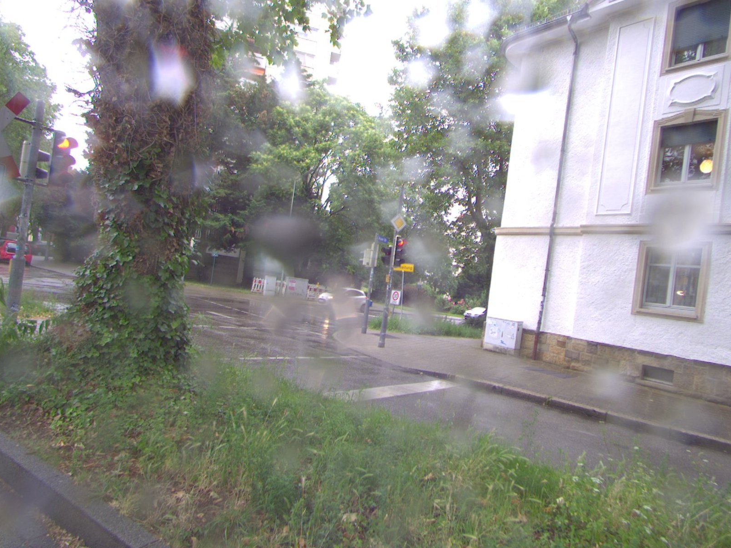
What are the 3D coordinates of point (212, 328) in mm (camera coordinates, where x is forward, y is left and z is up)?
(5821, 1940, -671)

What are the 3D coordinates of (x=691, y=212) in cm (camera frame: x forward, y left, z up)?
(1033, -772, 141)

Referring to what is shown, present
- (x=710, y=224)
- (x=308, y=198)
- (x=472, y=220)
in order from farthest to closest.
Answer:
1. (x=308, y=198)
2. (x=472, y=220)
3. (x=710, y=224)

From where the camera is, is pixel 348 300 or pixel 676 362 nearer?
pixel 676 362

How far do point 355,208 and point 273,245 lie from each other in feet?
27.0

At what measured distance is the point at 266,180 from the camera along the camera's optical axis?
35.9 meters

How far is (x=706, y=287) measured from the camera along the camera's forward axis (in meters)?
9.96

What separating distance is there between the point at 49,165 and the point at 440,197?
1707 cm

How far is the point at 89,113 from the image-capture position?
438 centimetres

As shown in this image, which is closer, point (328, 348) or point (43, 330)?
point (43, 330)

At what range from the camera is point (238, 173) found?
33381 millimetres

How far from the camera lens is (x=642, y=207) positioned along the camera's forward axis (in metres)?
11.2

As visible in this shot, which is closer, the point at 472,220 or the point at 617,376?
the point at 617,376

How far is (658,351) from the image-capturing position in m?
10.6

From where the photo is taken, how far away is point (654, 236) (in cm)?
1094

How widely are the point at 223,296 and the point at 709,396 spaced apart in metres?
25.3

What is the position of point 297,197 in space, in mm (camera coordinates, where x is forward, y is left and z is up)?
(38761, 5773, 6181)

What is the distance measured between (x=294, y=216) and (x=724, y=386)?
30.2 m

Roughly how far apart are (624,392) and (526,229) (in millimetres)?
5869

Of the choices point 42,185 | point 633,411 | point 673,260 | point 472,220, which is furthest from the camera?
point 472,220

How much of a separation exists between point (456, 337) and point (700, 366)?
9.78 meters

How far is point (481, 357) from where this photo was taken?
12.6m

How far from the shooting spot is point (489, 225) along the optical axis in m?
23.6
